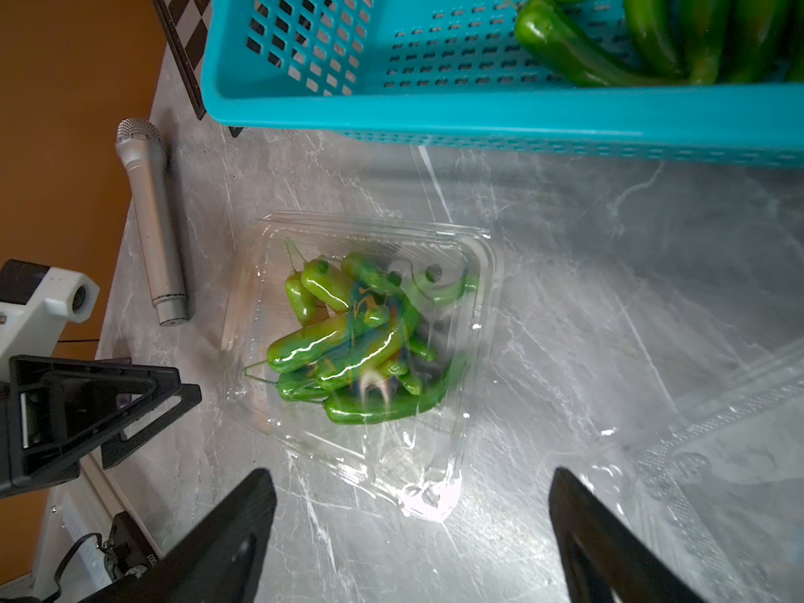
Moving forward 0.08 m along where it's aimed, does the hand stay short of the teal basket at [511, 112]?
no
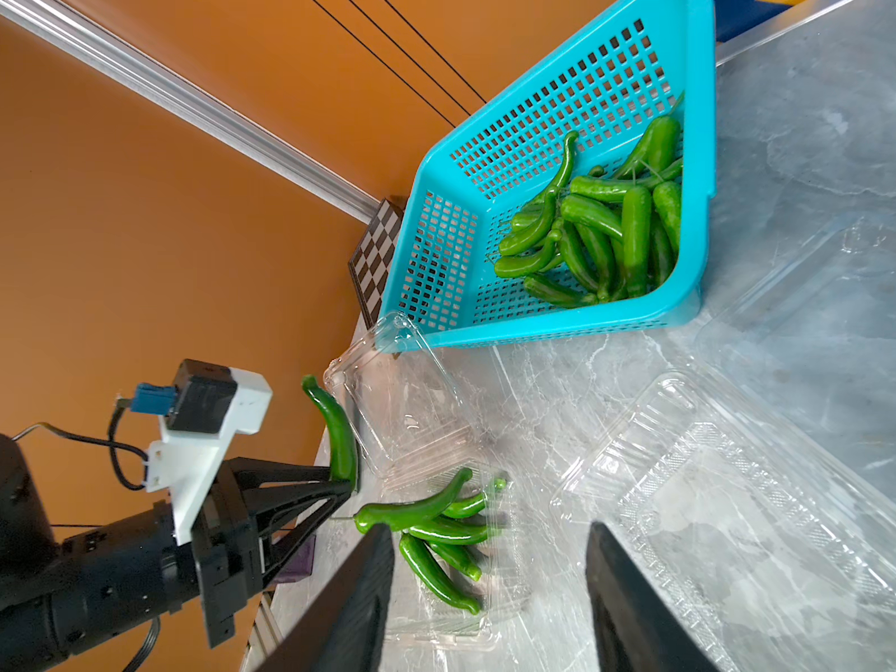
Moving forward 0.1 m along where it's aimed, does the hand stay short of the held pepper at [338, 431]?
yes
